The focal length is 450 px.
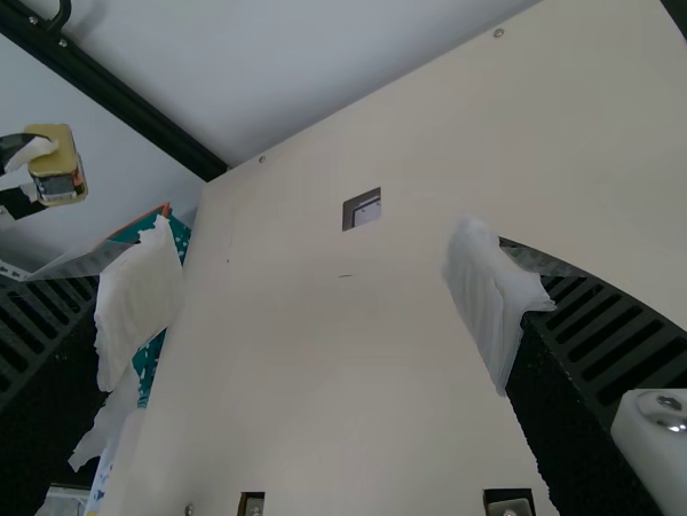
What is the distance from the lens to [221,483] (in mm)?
544

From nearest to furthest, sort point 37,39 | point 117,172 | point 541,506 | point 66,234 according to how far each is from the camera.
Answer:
1. point 541,506
2. point 37,39
3. point 117,172
4. point 66,234

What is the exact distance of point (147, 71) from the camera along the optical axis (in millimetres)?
754

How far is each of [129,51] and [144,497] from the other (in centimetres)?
67.9

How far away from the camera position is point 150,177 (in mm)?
963

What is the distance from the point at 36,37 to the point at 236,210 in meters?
0.399

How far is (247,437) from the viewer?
551 millimetres

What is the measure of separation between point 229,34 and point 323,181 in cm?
27.4

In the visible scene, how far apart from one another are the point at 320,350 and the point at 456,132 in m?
0.322

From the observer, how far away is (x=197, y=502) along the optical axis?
1.809ft

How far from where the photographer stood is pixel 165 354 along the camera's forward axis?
2.401 ft

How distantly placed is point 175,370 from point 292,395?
25.6cm

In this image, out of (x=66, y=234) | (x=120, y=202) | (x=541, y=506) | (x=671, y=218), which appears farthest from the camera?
(x=66, y=234)

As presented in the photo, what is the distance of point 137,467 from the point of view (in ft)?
2.123

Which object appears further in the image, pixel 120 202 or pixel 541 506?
pixel 120 202

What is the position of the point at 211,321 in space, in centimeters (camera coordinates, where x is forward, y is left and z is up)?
(70.0, 20.6, -9.9)

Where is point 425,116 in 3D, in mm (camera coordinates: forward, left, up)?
(616, -112, 194)

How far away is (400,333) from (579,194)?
0.229 m

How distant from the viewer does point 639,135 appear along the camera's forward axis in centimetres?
43.0

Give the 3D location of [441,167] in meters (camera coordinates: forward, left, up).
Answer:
(0.559, -0.122, 0.112)

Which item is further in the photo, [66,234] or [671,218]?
[66,234]

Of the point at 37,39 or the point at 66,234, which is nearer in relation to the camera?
the point at 37,39

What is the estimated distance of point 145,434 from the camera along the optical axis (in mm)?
672
